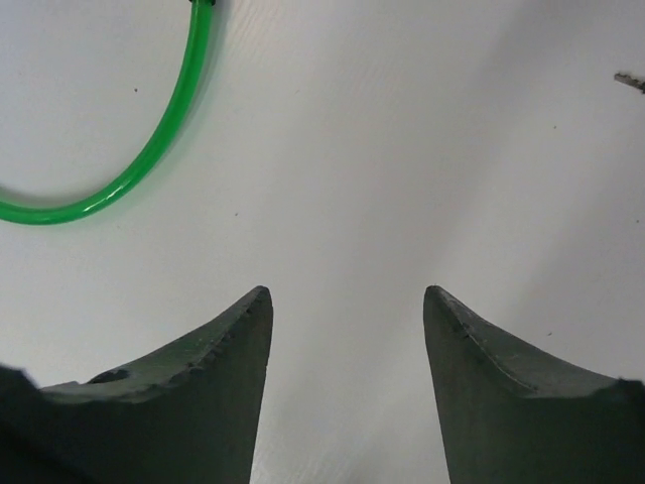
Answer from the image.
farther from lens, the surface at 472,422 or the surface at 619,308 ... The surface at 619,308
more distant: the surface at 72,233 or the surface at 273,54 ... The surface at 72,233
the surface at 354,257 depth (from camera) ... 11.0 inches
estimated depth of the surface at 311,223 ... 11.1 inches
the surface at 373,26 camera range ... 10.5 inches
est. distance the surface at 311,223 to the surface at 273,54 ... 4.4 inches
